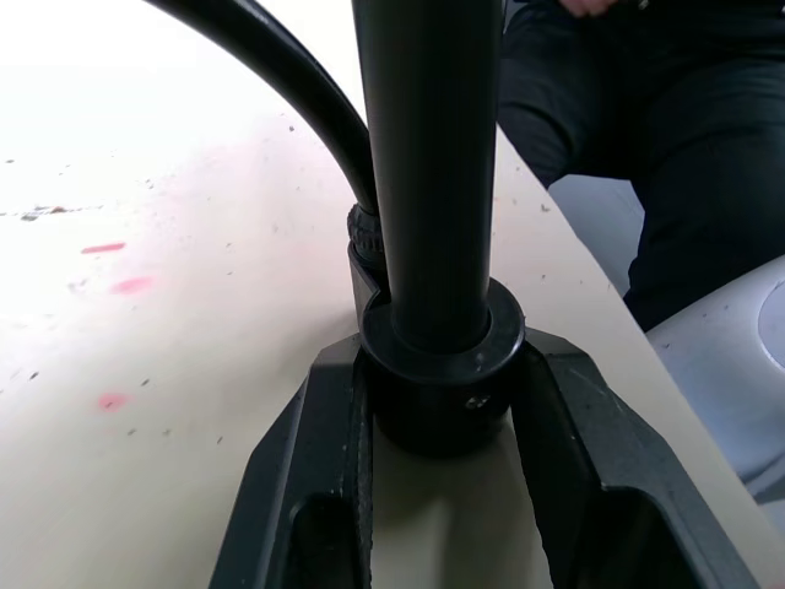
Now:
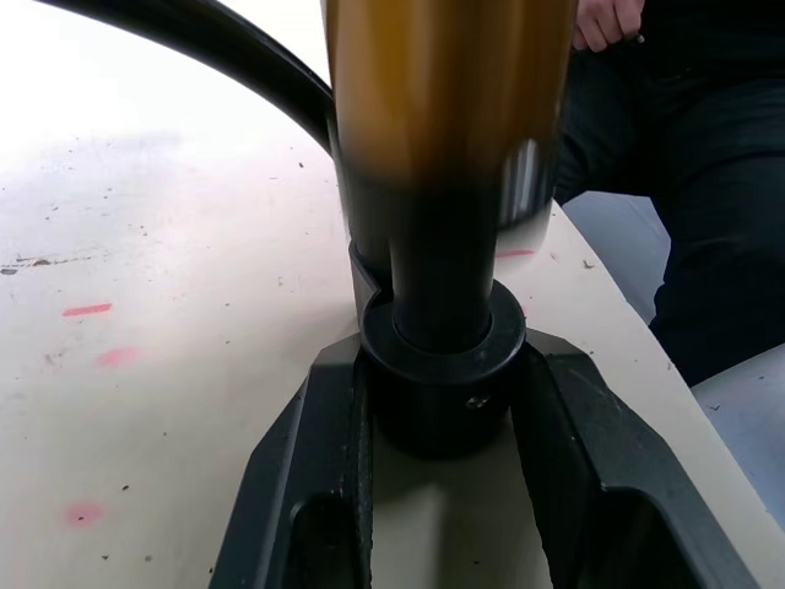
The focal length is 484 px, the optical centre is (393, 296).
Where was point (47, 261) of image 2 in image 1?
[63, 210]
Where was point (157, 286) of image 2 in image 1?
[165, 229]
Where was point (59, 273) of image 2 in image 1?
[75, 218]
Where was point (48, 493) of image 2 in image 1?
[83, 388]
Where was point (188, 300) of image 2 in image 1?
[193, 240]
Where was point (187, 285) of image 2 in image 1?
[191, 228]
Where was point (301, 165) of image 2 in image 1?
[291, 128]
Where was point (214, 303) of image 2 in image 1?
[216, 243]
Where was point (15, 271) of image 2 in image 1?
[35, 218]
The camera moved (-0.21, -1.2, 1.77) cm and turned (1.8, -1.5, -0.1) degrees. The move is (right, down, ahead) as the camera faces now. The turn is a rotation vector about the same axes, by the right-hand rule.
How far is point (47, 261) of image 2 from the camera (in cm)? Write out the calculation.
Same point in image 1: (63, 210)
Lens distortion: small
Corrected for the turn = (63, 210) rotated by (-1.8, 1.5, 0.1) degrees = (83, 226)
Parallax in x = 83 - 47 = 36 px
Pixels from centre = 83 - 393 = -310 px
Depth = (focal length × move right - pixels from centre × move ahead) / parallax = (484 × (-0.21) - (-310) × 1.77) / 36 = (-101.64 - (-548.7)) / 36 = 447.06 / 36 = 12.4 cm
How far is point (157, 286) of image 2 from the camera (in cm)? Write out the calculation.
Same point in image 1: (165, 229)
Lens distortion: small
Corrected for the turn = (165, 229) rotated by (-1.8, 1.5, 0.1) degrees = (181, 245)
Parallax in y = 245 - 286 = -41 px
Pixels from centre = 245 - 296 = -51 px
Depth = (focal length × move down - pixels from centre × move ahead) / parallax = (484 × (-1.2) - (-51) × 1.77) / (-41) = (-580.8 - (-90.27)) / (-41) = -490.53 / (-41) = 12.0 cm
